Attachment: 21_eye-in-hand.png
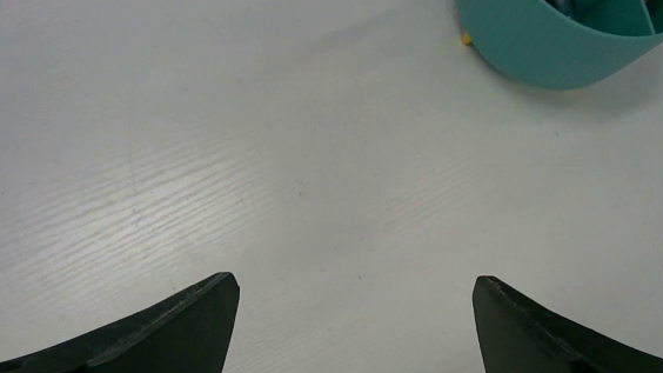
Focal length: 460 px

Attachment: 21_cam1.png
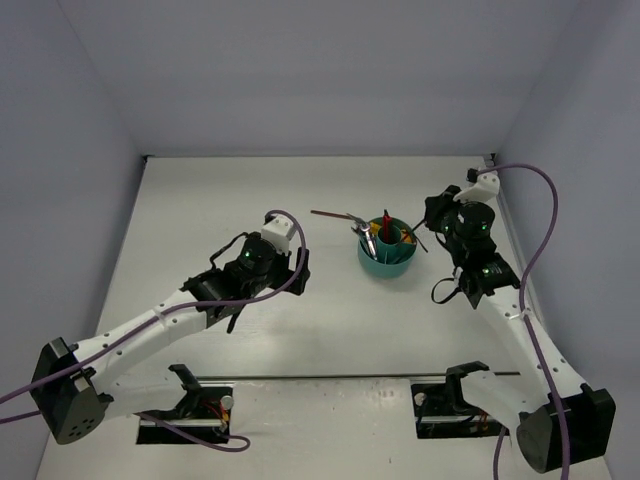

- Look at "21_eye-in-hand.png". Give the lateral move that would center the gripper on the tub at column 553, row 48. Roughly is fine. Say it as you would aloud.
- Right: four inches
